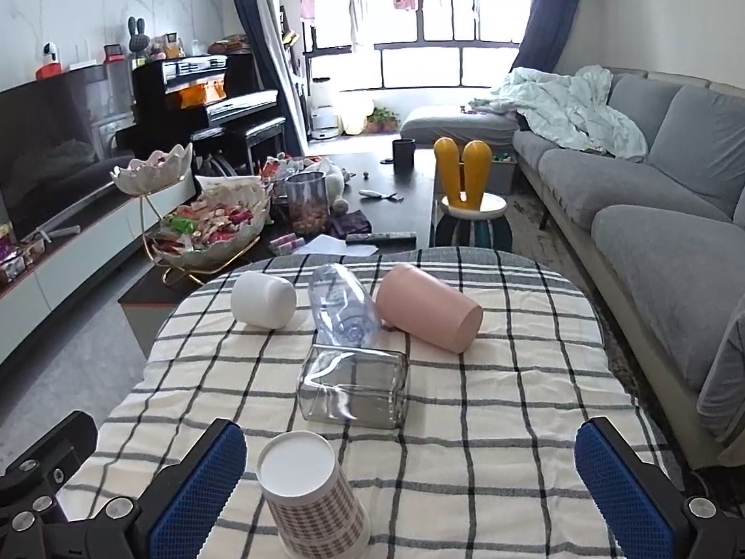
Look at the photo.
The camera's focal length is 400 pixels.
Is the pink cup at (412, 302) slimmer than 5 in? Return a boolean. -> True
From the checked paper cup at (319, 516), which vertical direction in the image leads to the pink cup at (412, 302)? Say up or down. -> up
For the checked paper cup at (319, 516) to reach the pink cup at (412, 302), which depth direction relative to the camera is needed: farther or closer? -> farther
